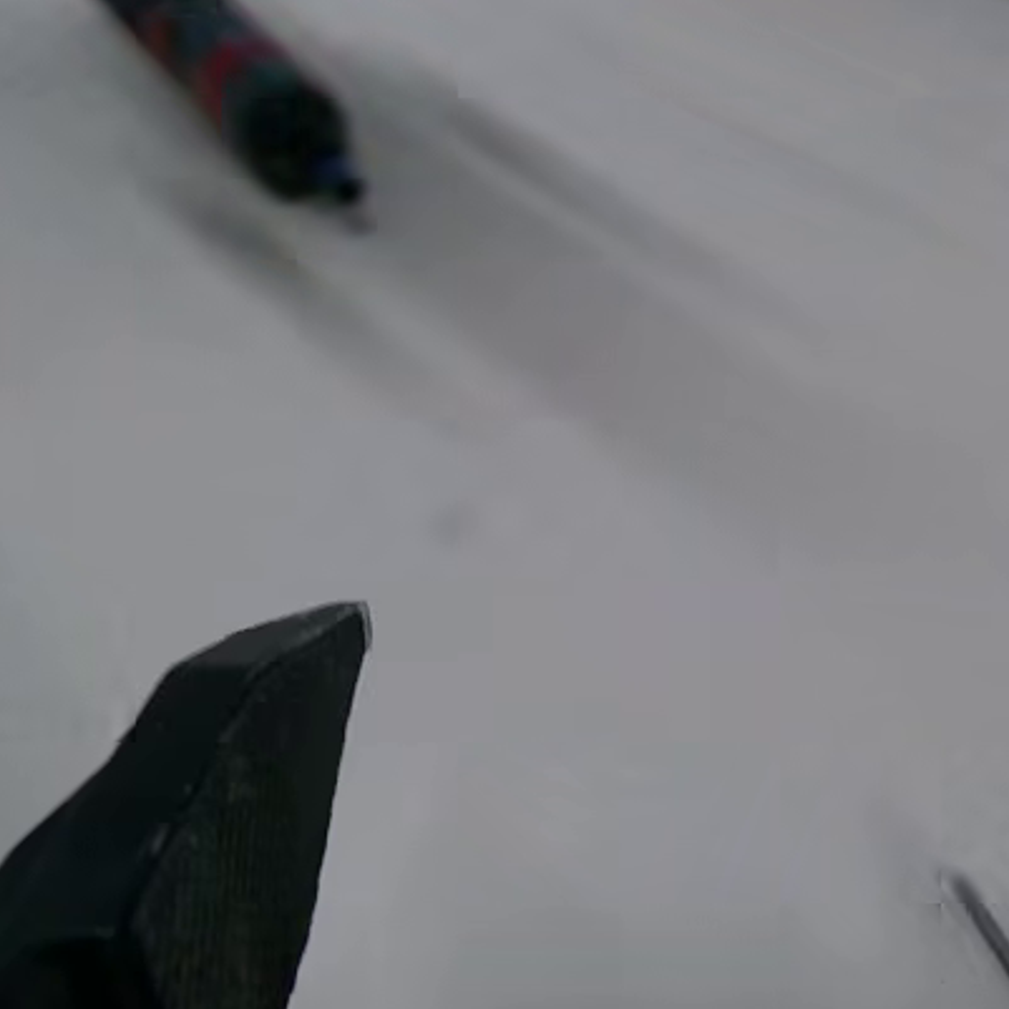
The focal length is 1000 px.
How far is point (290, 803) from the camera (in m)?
0.080
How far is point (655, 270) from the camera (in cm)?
29.6
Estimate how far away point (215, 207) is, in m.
0.296
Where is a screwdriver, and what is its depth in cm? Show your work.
Pixel: (230, 76)
Edge pixels: (185, 91), (255, 26)
Span in pixels = sqrt((255 - 185)**2 + (91 - 26)**2) = 96 px
Physical span ~ 2.8 cm
Depth = focal length * physical span / span in pixels = 1000 * 2.8 / 96 = 29.2 cm
